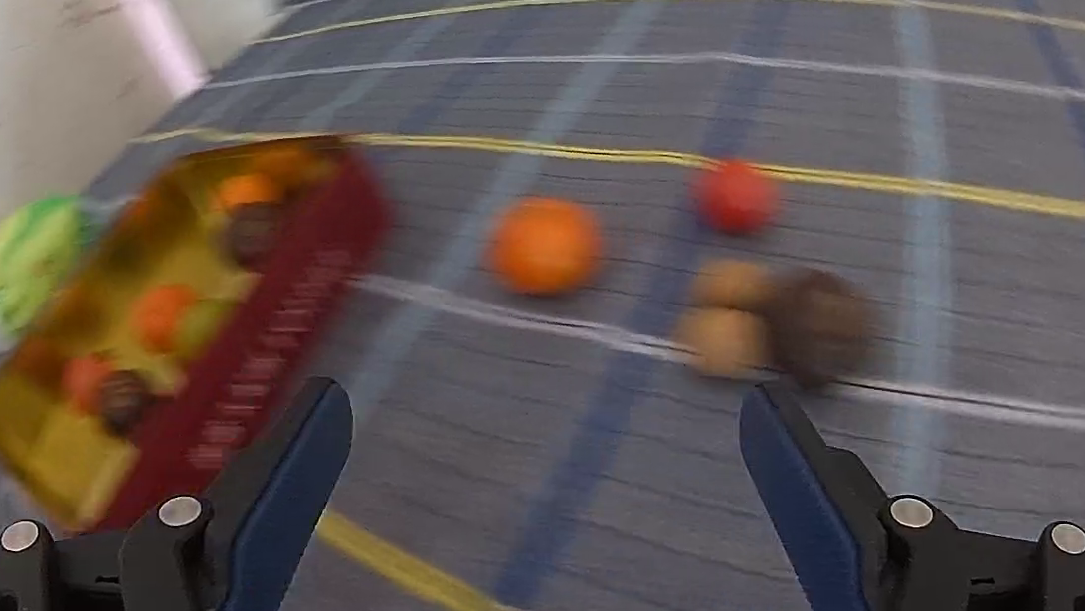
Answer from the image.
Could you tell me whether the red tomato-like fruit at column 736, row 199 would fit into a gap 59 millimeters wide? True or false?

True

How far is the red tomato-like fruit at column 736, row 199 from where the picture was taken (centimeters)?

Roughly 23.7 centimeters from the viewpoint.

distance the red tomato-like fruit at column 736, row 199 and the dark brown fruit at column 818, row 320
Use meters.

Estimated: 0.075 meters.

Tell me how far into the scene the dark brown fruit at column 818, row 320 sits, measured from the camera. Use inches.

The camera is 6.9 inches from the dark brown fruit at column 818, row 320.

